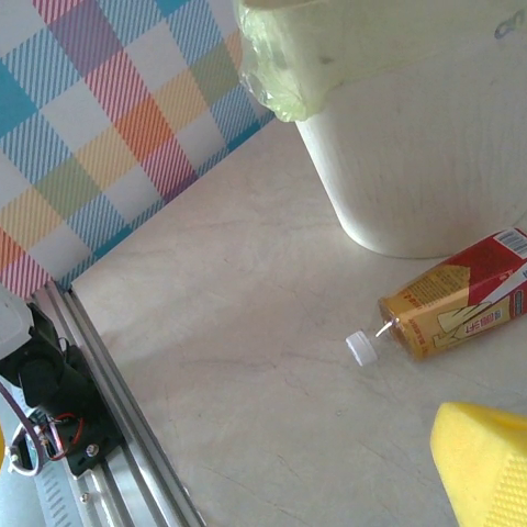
Taken left-right from the claw, the bottle located at (x=507, y=275) is located 0.25 m to the right.
Looking down the gripper's axis, the fingertips are behind the bottle located at (x=507, y=275) by 0.25 m.
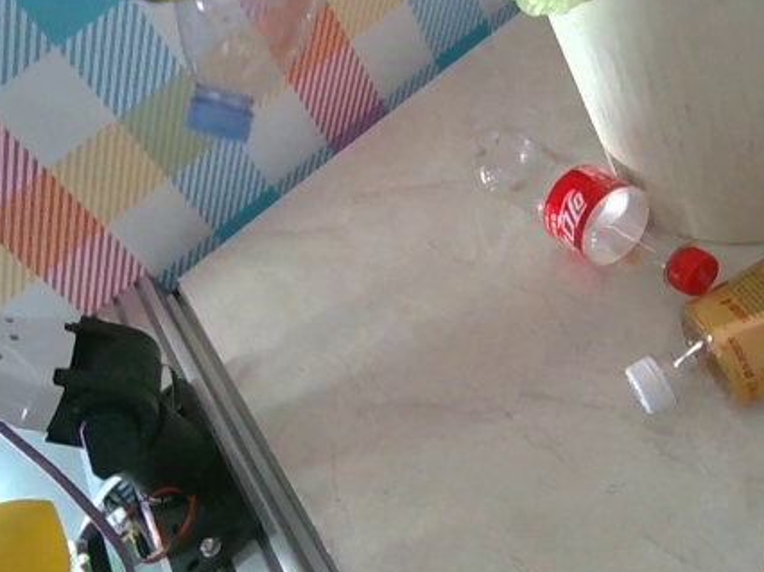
Taken left-right from the claw, the blue cap is located 0.09 m to the left.
Looking down the gripper's axis, the fingertips are behind the blue cap by 0.26 m.
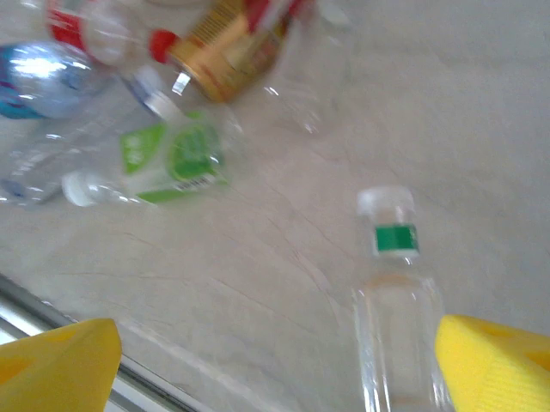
Taken left-right from the claw, the blue-capped bottle located at (x=48, y=77) is located 0.21 m to the left.
Looking down the gripper's axis, the fingertips are behind the green label located at (x=396, y=236) by 0.14 m.
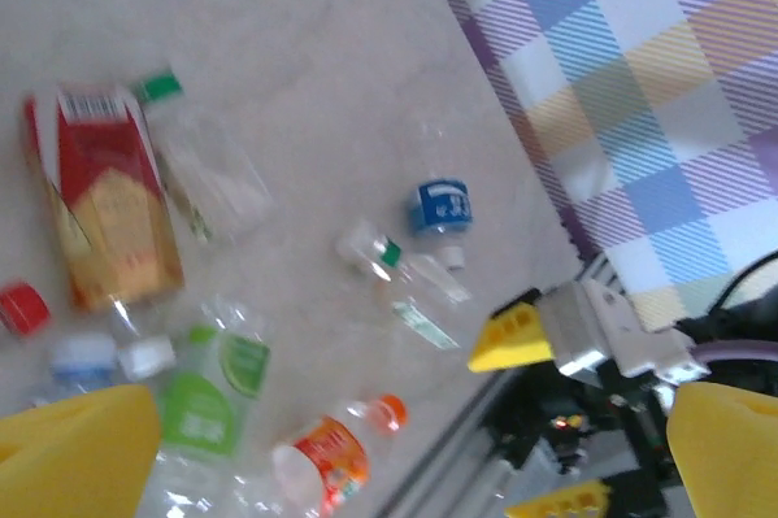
Taken left-right from the claw, the white cap located at (x=148, y=356) is located 0.16 m to the left.
Looking down the gripper's axis, the fingertips are behind the white cap located at (x=148, y=356) by 0.17 m.
